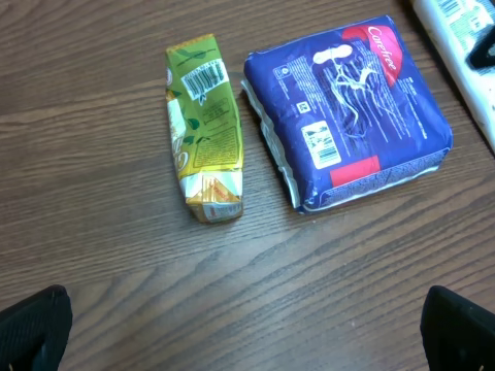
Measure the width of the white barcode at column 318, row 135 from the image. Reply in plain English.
From the image, the width of the white barcode at column 318, row 135 is estimated at 2 cm.

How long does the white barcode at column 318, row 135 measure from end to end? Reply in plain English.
The object referred to as the white barcode at column 318, row 135 is roughly 3 cm long.

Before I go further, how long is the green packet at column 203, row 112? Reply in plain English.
From one end to the other, the green packet at column 203, row 112 is roughly 13 cm.

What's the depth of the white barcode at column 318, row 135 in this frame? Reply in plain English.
From where the picture was taken, the white barcode at column 318, row 135 is about 24 cm away.

